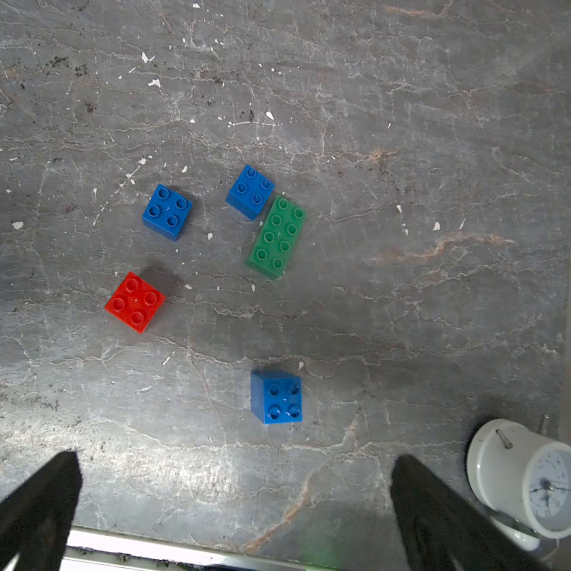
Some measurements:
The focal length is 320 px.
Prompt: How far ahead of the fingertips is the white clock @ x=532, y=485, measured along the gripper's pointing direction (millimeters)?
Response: about 114 mm

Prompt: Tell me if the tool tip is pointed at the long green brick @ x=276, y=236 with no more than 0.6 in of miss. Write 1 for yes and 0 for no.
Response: 0

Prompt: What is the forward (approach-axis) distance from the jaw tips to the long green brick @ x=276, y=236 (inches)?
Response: about 8.3 in

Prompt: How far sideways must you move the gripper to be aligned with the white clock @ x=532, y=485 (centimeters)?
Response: right: 25.0 cm

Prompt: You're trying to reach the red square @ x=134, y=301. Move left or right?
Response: left

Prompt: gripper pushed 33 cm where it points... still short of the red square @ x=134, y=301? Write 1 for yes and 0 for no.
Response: 0

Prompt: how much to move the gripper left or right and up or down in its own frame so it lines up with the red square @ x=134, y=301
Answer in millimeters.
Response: left: 79 mm, then down: 27 mm

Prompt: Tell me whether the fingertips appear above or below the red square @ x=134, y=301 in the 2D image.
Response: below

